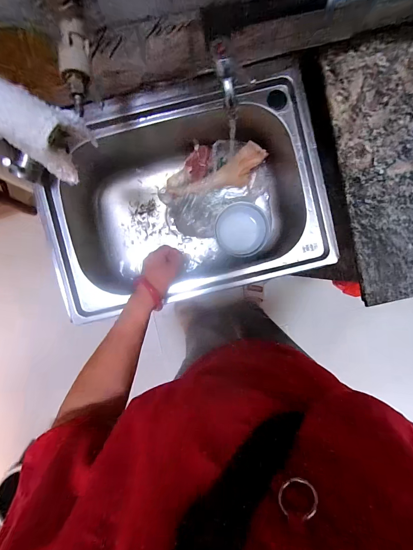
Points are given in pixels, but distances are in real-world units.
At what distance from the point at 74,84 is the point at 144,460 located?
1.332 feet

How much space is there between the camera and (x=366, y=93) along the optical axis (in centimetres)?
51.6

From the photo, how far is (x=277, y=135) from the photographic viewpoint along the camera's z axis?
602mm

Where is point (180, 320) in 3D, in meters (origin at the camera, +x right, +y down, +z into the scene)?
(-0.111, 0.198, 1.218)

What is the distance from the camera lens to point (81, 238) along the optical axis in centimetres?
66.3

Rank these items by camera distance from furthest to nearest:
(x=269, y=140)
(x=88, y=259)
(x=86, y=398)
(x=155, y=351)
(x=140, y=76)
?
(x=155, y=351) > (x=88, y=259) > (x=269, y=140) > (x=140, y=76) > (x=86, y=398)

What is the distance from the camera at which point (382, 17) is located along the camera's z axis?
17.82 inches

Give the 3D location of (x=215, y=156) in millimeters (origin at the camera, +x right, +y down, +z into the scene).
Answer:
(22, -281, 667)

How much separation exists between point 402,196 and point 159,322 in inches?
38.73

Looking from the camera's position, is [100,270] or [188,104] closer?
[188,104]

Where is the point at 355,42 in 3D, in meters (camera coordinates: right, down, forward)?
(0.265, -0.413, 0.501)

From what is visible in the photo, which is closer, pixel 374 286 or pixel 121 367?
pixel 121 367

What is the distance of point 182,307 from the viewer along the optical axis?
1.209m

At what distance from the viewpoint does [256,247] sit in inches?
27.25

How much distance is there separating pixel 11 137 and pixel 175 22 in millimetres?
282

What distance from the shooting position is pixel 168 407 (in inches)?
10.56

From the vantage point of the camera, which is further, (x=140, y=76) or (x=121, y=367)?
(x=140, y=76)

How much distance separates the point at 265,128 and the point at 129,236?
403 mm

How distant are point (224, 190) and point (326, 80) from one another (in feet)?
0.954

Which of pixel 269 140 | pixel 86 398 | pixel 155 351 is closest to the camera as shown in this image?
pixel 86 398

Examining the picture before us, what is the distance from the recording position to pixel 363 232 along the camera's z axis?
52.9cm

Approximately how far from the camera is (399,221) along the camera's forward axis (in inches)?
20.86

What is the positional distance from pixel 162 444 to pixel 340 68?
0.650 meters
